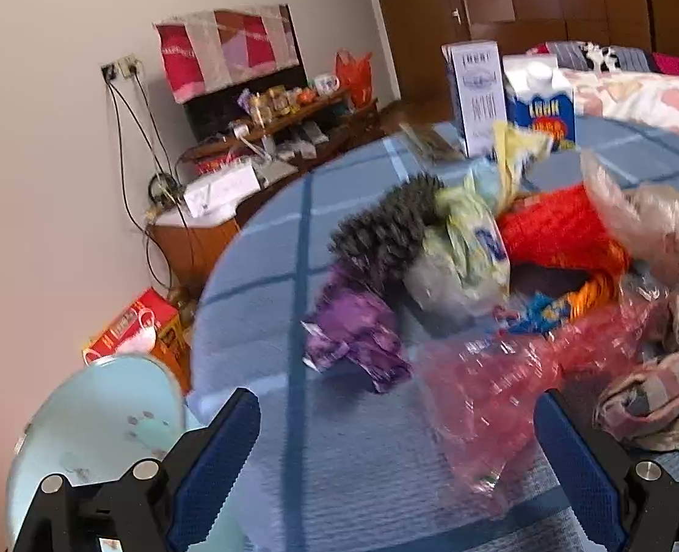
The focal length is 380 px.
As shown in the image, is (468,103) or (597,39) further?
(597,39)

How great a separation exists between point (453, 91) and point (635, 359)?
35.3 cm

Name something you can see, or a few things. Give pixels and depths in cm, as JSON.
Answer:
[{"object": "bowl", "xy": [91, 441], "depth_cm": 29.4}]

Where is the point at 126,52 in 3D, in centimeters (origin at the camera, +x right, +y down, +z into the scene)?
(-90.5, -89.9, 115.0)

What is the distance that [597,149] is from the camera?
1.101ft

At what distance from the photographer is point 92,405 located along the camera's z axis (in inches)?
11.62

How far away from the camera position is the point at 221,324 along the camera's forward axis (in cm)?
25.6

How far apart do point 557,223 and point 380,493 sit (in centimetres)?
16.1

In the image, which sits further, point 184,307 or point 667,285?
point 184,307

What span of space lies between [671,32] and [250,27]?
128.42 inches

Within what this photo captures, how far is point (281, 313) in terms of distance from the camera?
0.807 feet

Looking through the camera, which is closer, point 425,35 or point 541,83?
point 541,83

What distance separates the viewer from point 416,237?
183 mm

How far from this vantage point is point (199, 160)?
4.854ft

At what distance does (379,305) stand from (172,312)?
111.8cm

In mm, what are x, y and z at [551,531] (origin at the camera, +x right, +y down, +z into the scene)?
(68, 87, 90)

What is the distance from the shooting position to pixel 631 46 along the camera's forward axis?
6.538 ft

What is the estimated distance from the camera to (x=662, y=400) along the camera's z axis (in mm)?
91
